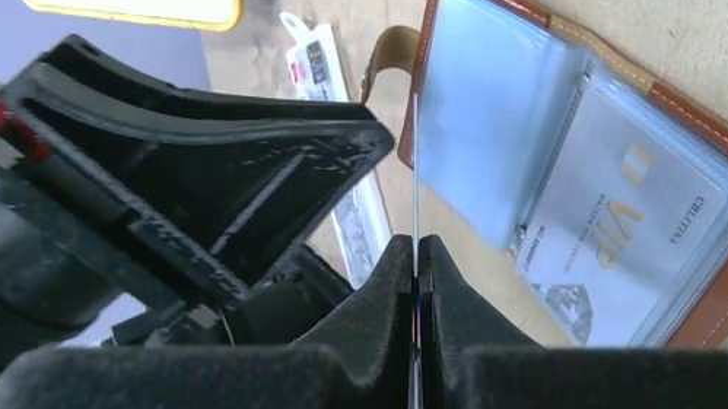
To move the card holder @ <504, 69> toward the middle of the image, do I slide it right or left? left
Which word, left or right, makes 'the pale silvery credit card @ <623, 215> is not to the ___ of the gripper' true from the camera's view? left
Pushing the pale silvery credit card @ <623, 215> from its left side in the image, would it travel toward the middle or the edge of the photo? the edge
